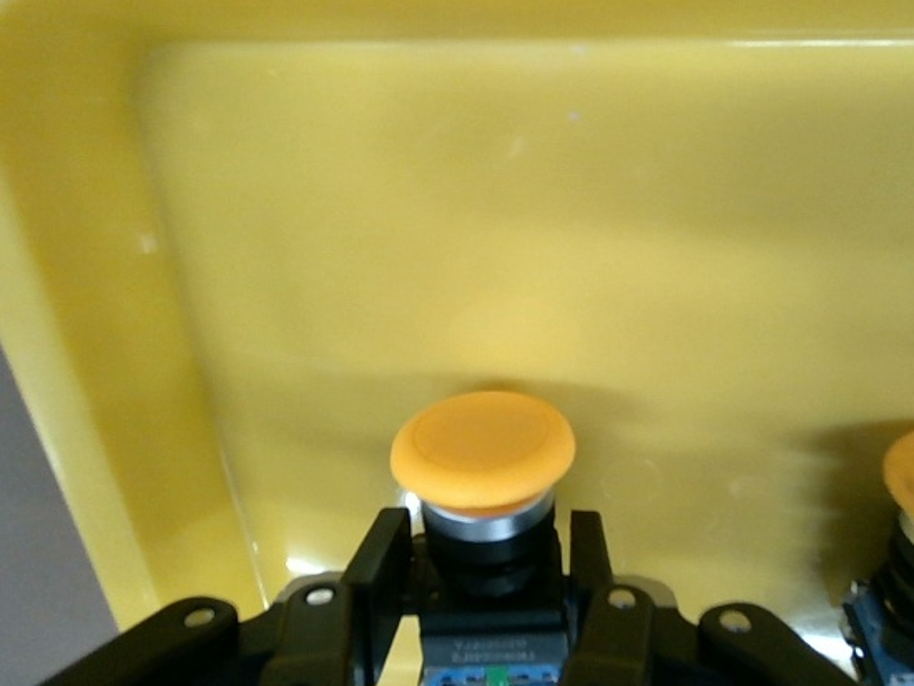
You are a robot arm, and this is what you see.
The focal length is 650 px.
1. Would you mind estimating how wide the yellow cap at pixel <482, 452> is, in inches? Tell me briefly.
Width-wise, the yellow cap at pixel <482, 452> comes in at 1.5 in.
